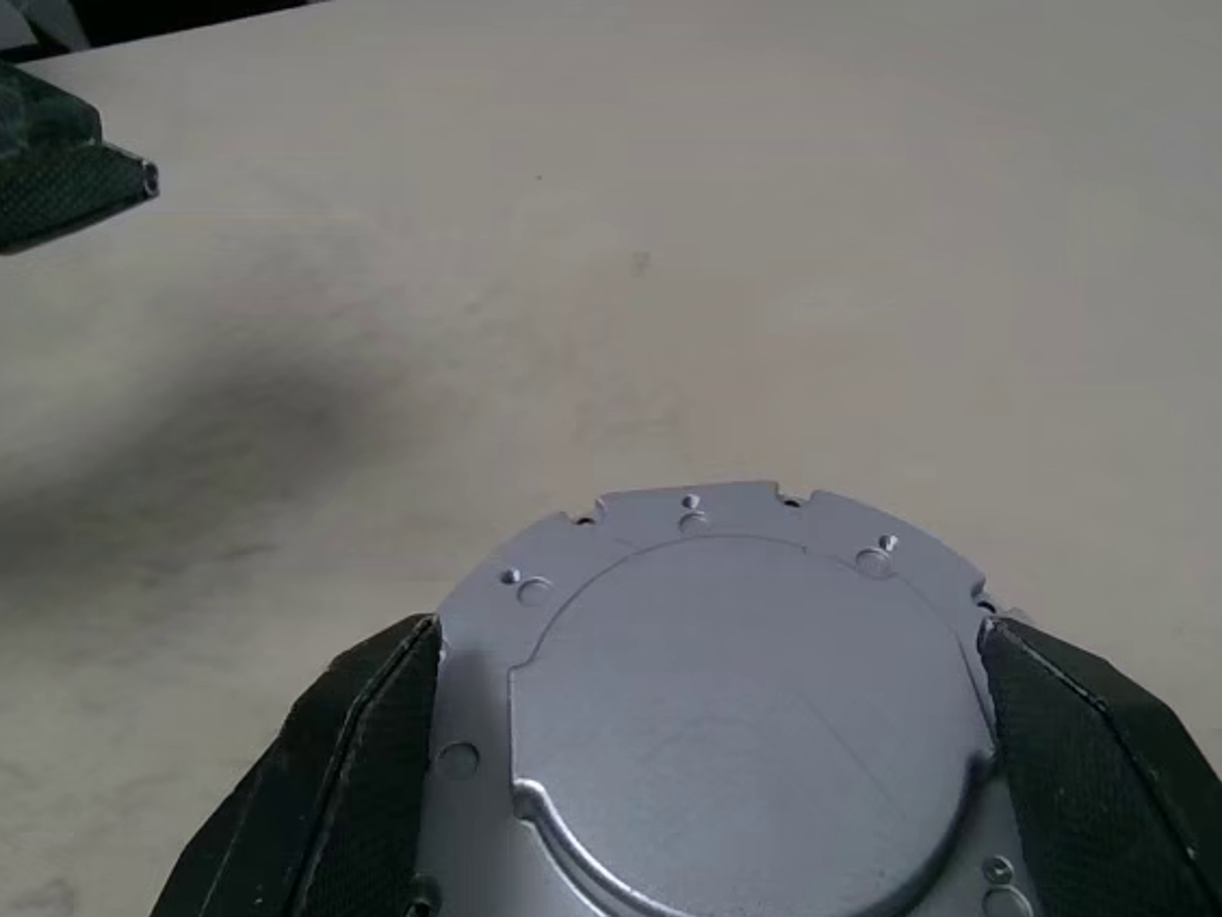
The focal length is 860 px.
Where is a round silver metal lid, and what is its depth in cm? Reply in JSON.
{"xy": [722, 814], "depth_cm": 8.7}
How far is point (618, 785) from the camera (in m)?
0.089
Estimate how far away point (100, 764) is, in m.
0.150
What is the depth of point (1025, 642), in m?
0.091
